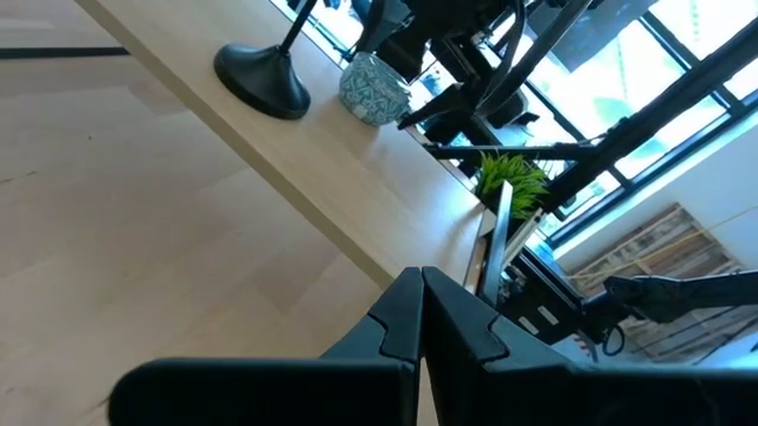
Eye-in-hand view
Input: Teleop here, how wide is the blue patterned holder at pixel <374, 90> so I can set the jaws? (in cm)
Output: approximately 6.1 cm
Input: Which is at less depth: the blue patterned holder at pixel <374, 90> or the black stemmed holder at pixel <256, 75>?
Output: the black stemmed holder
